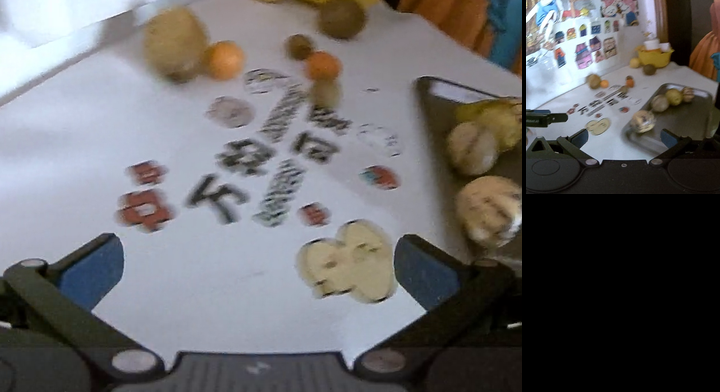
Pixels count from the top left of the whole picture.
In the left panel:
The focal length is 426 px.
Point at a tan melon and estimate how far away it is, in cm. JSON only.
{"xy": [174, 44], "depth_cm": 32.2}
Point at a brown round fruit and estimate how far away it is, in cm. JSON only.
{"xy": [342, 16], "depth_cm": 49.7}
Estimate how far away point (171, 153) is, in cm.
27.8
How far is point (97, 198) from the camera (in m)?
0.230
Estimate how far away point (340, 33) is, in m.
0.506
